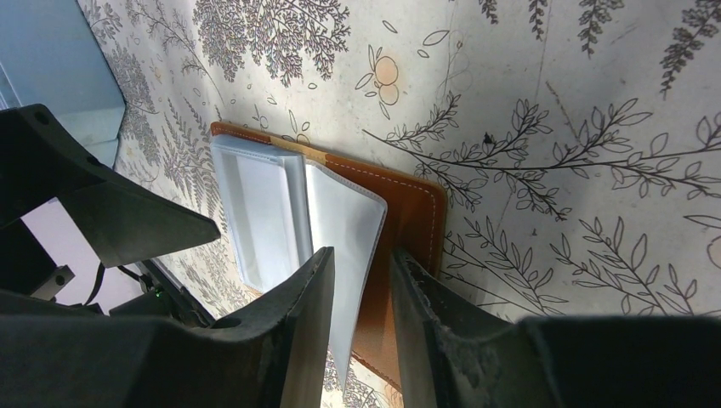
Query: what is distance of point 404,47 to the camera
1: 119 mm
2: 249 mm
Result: 1
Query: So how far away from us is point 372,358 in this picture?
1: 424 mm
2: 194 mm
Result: 2
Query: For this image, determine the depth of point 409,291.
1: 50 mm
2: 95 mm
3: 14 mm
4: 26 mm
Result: 2
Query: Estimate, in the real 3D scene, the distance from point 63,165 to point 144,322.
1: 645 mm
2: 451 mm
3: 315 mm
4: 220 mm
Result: 4
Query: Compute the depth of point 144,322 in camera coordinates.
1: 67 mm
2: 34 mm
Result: 2
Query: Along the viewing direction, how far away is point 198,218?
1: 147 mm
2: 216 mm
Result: 2
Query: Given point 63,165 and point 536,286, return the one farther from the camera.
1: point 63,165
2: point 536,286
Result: 1
